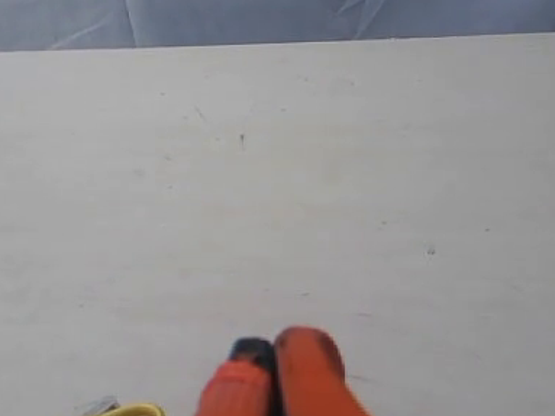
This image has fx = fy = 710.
**Question:** What's nearer the camera in this picture, pixel (34, 54) or pixel (248, 292)?
**Answer:** pixel (248, 292)

**Question:** Is pixel (147, 312) more remote from the camera than pixel (323, 381)? Answer yes or no.
**Answer:** yes

**Question:** Depth reading at pixel (42, 379), in mm?
**Answer:** 349 millimetres

**Question:** depth from camera for pixel (331, 170)
Measure in mm.
**Answer:** 484 millimetres

